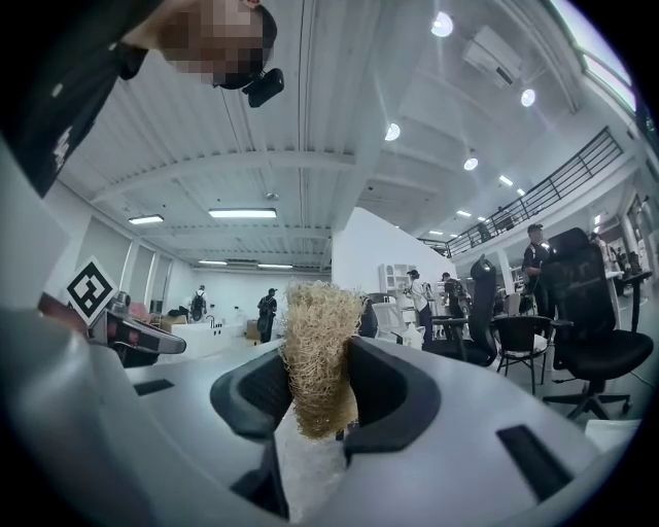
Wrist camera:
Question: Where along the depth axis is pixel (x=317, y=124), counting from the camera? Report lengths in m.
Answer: 1.305

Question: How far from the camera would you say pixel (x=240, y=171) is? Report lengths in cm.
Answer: 183.5

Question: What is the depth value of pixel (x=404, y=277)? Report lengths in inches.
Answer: 138.7

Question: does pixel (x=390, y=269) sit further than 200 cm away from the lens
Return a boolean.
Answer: True

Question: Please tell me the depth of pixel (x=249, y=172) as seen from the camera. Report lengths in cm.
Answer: 187.5

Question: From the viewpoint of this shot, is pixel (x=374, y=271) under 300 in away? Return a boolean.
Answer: True

